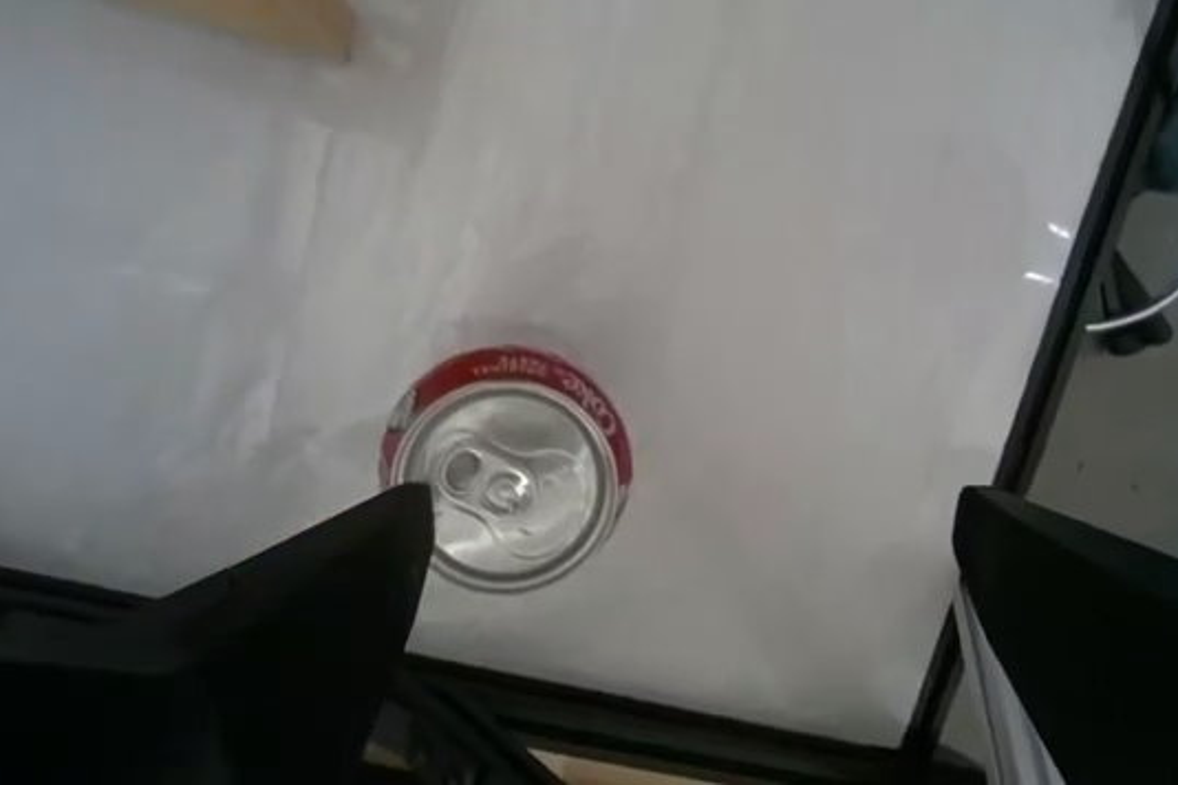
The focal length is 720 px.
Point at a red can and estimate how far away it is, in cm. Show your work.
Pixel: (504, 466)
Edges: (444, 359), (576, 568)
Size in the image = sqrt((576 - 444)^2 + (568 - 359)^2) = 247 px
Physical size ≈ 5.7 cm
Depth = focal length * physical size / size in the image = 720 * 5.7 / 247 = 16.6 cm
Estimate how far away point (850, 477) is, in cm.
30.2
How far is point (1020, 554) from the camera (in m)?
0.088
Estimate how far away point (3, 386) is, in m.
0.264
